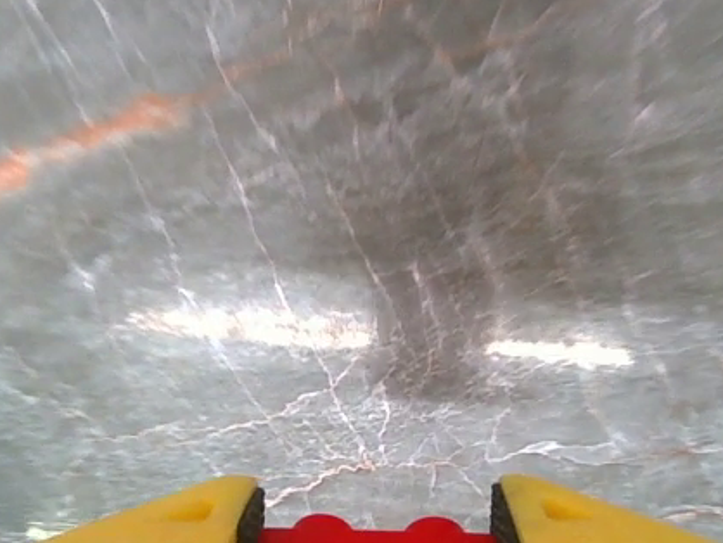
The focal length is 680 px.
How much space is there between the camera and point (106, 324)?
14.2cm

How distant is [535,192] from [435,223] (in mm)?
19

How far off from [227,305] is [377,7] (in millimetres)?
64

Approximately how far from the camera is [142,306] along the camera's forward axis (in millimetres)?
139

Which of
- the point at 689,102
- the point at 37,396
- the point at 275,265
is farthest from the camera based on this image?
the point at 37,396

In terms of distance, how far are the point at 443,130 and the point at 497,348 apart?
4.3cm

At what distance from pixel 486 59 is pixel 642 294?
0.166 feet

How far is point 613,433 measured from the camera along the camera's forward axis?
0.132 m

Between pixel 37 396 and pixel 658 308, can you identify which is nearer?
pixel 658 308

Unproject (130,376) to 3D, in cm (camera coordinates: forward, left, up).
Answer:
(14.6, 4.9, -2.2)

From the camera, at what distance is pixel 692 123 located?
0.359ft

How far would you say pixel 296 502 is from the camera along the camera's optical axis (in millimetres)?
151

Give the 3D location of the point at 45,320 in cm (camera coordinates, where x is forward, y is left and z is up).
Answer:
(14.5, 6.7, -1.0)

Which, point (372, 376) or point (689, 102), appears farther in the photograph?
point (372, 376)

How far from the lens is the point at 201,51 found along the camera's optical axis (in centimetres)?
11.9

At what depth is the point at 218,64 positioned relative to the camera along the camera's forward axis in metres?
0.119

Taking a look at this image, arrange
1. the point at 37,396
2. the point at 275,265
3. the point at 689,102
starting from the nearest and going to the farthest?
the point at 689,102 < the point at 275,265 < the point at 37,396

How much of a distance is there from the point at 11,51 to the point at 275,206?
0.057 metres

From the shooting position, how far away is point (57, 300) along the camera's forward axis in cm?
14.2

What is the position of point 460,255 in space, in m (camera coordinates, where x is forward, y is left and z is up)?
(0.124, -0.018, 0.003)

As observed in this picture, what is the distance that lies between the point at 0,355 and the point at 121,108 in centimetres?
6.5

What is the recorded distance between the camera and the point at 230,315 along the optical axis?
0.137 meters
